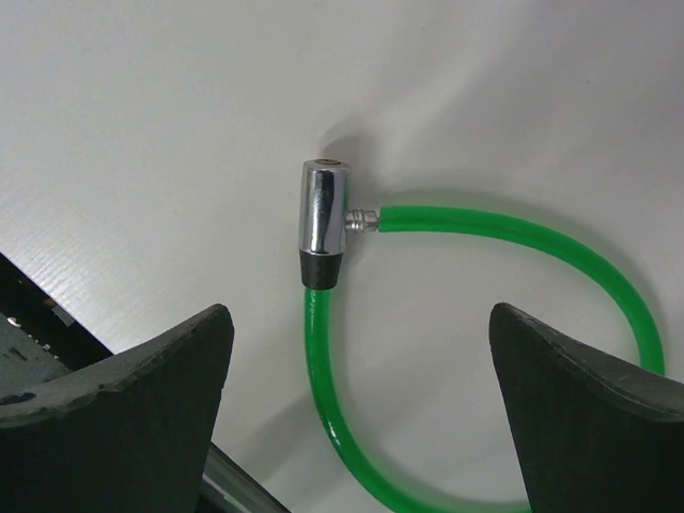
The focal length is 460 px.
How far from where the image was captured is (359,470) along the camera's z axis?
0.26 m

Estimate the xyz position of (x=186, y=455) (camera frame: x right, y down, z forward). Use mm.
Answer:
(-37, 48, 112)

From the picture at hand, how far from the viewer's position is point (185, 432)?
11.1 centimetres

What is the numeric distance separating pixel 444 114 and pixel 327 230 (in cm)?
7.5

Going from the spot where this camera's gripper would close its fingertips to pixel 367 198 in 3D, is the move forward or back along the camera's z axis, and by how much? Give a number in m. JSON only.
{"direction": "forward", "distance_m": 0.070}

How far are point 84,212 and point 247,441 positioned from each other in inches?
5.94

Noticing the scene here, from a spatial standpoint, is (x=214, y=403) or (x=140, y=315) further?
(x=140, y=315)

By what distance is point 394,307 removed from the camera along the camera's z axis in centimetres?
23.8

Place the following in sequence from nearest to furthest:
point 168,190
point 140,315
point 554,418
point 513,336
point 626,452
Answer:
point 626,452, point 554,418, point 513,336, point 168,190, point 140,315

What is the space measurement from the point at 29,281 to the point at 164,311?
0.07 meters

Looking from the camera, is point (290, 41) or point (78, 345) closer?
point (290, 41)

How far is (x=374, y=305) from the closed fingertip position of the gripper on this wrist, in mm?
90

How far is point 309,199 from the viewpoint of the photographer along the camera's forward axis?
20.2 centimetres

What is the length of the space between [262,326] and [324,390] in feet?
0.16

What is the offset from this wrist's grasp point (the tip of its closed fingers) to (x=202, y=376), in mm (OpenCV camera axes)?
(-42, 14, -26)

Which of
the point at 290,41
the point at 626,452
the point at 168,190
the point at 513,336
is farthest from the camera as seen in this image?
the point at 168,190

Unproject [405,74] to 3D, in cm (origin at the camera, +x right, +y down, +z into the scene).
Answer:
(2.8, -8.0, 20.2)

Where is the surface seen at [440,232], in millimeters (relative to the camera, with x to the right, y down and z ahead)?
(49, -12, 225)

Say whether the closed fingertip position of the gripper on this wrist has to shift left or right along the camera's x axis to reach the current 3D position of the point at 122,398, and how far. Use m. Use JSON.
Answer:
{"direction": "left", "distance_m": 0.045}

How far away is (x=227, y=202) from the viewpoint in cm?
22.0

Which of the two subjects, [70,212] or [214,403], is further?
[70,212]

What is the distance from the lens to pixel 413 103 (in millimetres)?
206

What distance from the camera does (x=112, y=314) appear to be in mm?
240

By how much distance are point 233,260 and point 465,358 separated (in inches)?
5.27

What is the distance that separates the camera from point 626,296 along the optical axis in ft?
0.75

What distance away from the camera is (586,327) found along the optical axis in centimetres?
24.3
